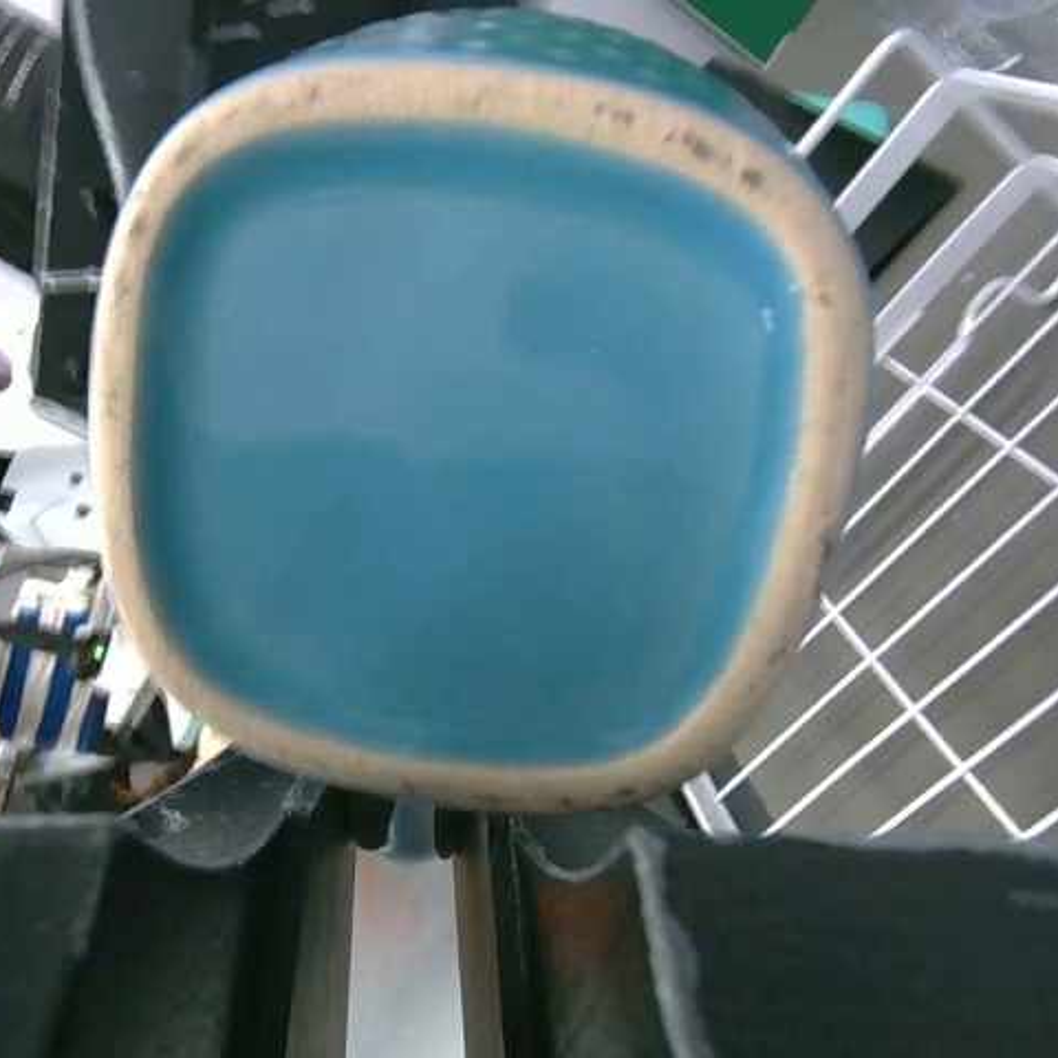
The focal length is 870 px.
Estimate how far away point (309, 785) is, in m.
0.083
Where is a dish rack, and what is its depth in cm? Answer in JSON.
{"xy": [957, 699], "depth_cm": 32.5}
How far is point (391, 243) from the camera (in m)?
0.068
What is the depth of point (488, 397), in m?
0.070
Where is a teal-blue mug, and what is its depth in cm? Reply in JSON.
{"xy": [483, 329], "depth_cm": 6.9}
